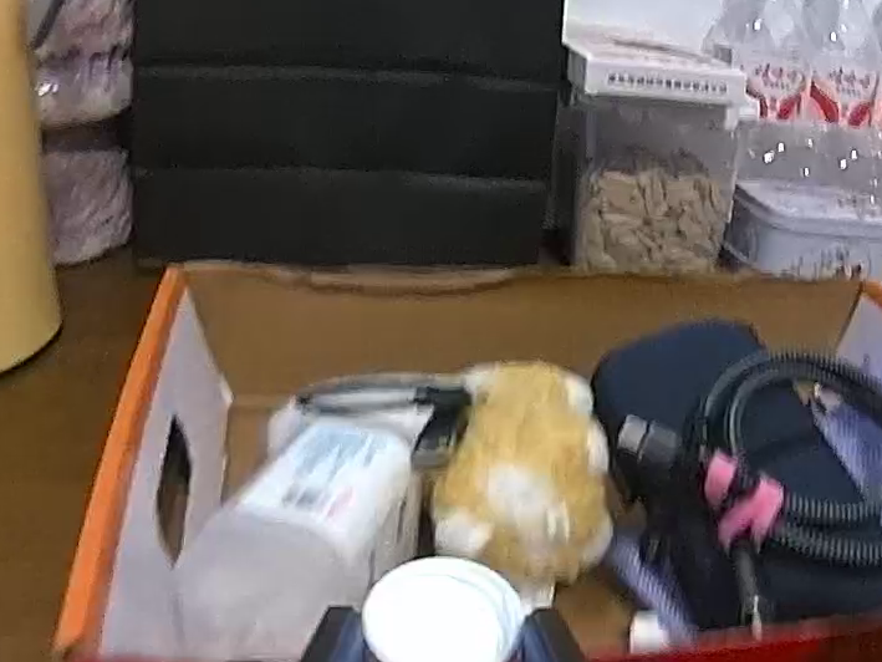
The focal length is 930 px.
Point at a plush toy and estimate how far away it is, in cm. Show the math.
Position in the image: (526, 474)
Edge pixels: (450, 450), (608, 503)
Span in the image = √((608 − 450)² + (503 − 450)²) = 167 px
Real span ≈ 5.1 cm
Depth = focal length × real span / span in the image = 930 × 5.1 / 167 = 28.4 cm
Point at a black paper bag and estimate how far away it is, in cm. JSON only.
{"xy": [353, 13], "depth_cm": 49.6}
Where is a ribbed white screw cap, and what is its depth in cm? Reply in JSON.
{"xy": [441, 622], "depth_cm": 15.8}
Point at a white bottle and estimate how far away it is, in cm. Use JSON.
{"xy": [304, 508], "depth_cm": 24.0}
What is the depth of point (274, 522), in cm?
23.4
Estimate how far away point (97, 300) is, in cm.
51.2
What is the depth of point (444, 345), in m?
0.40
